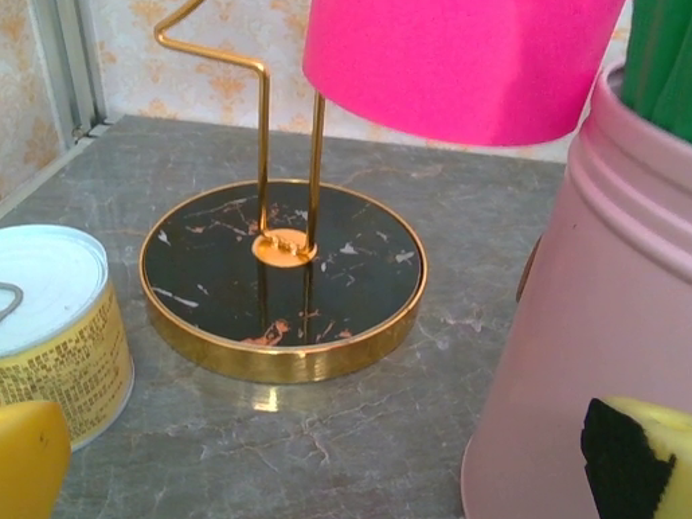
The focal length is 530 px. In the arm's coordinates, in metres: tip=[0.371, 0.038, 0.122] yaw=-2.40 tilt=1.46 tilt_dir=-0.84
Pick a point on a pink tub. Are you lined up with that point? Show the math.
Pink tub: pixel (616, 351)
Where the gripper would land, going straight down: below the image
Gap right in the image ~ 0.065 m
Gap up in the image ~ 0.024 m
Image right, in the arm's axes = (cos(yaw), sin(yaw)) = (cos(-2.40), sin(-2.40)) = (-0.737, -0.675)
Image up, in the arm's axes = (-sin(yaw), cos(yaw)) = (0.675, -0.737)
Move = gap right * image right + gap up * image up = 0.065 * (-0.737, -0.675) + 0.024 * (0.675, -0.737) = (-0.032, -0.062) m
Target = tip + move = (0.371, 0.038) + (-0.032, -0.062) = (0.339, -0.024) m
Length of the move = sqrt((-0.032)**2 + (-0.062)**2) = 0.070 m
Lined up (within 0.02 m)? 0.070 >= 0.02, so no
